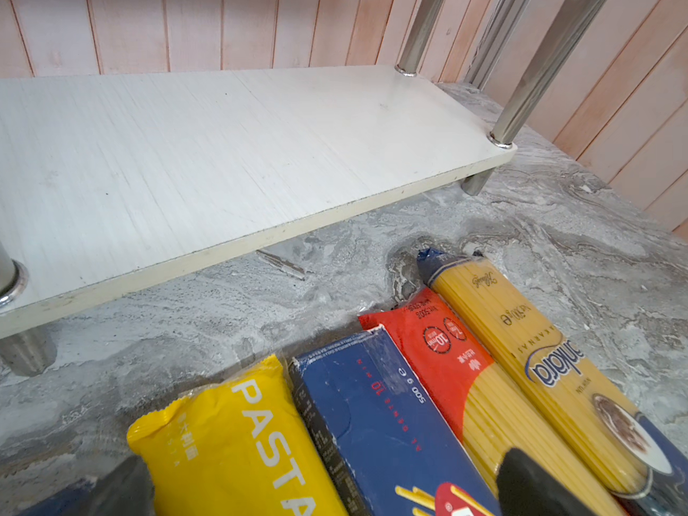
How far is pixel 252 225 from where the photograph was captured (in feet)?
0.730

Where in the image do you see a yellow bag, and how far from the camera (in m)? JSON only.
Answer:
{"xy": [260, 480], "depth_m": 0.167}

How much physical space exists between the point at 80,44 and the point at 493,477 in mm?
531

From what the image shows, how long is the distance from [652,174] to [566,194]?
0.715 ft

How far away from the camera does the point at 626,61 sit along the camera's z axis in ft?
2.042

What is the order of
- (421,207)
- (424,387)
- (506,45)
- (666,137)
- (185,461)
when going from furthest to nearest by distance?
(506,45), (666,137), (421,207), (424,387), (185,461)

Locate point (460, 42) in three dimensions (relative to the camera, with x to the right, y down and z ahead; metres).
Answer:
(0.228, -0.397, 0.725)

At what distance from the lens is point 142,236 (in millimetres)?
192

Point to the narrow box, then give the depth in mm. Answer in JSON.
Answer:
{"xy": [380, 436], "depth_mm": 189}

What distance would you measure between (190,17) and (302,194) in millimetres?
321

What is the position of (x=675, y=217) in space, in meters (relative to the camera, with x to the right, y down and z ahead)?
(0.547, -0.063, 0.622)

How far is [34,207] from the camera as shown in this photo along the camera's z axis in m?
0.184

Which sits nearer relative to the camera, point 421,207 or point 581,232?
point 421,207

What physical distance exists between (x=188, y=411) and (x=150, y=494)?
9.8 centimetres

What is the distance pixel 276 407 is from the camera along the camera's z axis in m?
0.196

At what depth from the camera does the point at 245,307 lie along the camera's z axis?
0.848 feet

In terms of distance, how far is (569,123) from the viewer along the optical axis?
703mm

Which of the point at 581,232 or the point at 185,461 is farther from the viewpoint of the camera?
the point at 581,232

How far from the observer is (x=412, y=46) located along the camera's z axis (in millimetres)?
465
